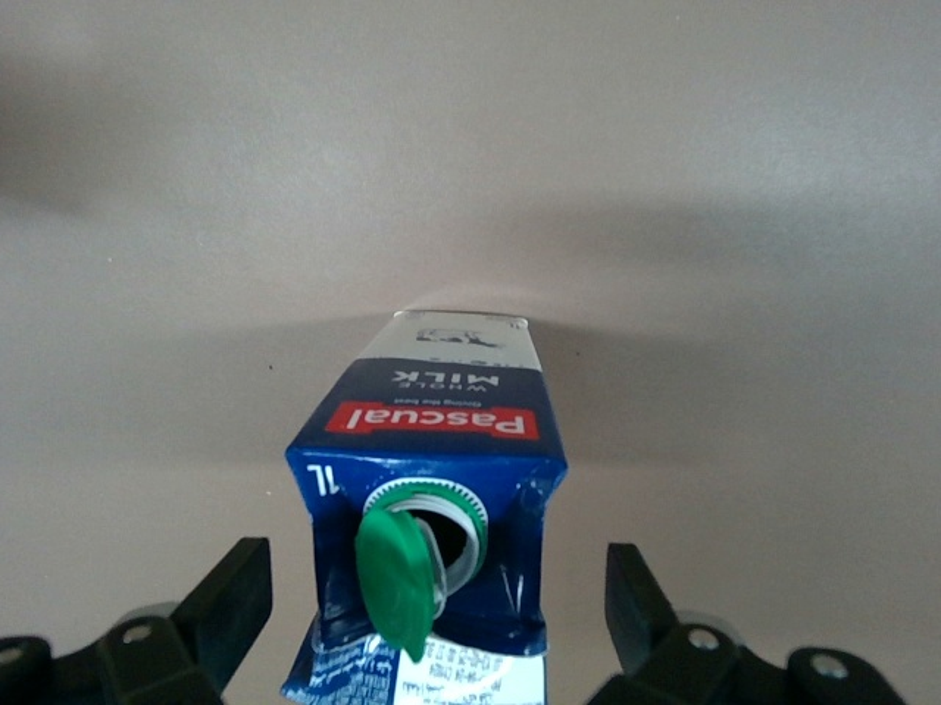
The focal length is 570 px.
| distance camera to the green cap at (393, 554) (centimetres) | 12.2 |
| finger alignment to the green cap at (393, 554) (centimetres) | 0.7 to the left, 2.4 up |
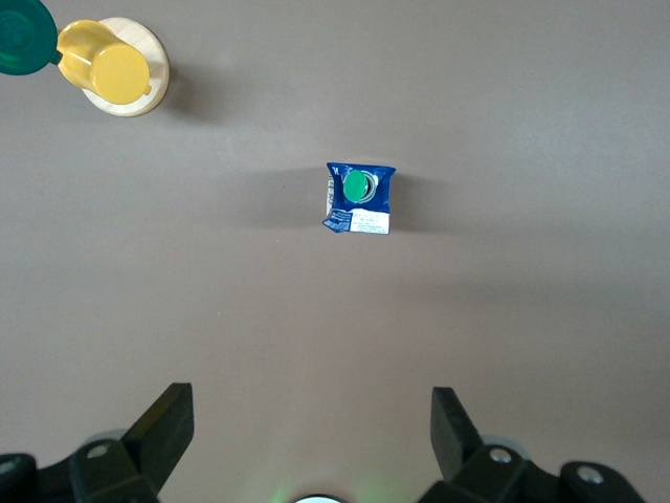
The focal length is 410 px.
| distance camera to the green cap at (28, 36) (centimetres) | 31.8 |
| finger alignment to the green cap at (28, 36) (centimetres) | 23.3 to the left, 22.1 up |
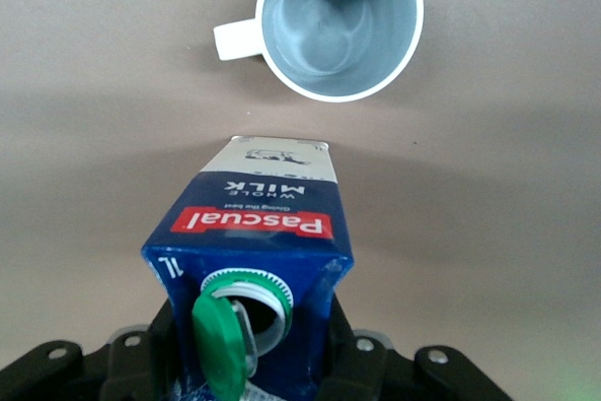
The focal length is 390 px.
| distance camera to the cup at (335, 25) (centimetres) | 27.7 |
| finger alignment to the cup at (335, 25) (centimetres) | 5.0 to the right, 15.5 up |
